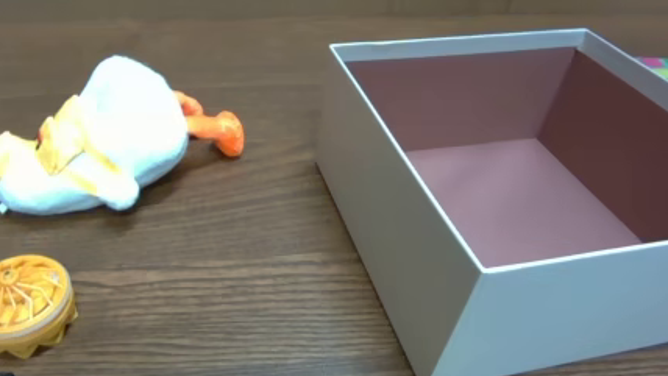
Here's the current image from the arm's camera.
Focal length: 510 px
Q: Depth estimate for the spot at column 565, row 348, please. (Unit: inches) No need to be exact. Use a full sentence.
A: The depth of the spot at column 565, row 348 is 10 inches.
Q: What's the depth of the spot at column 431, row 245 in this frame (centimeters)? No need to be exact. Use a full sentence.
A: The spot at column 431, row 245 is at a depth of 22 centimeters.
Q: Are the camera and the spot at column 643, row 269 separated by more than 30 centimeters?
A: no
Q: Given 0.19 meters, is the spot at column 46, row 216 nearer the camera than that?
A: no
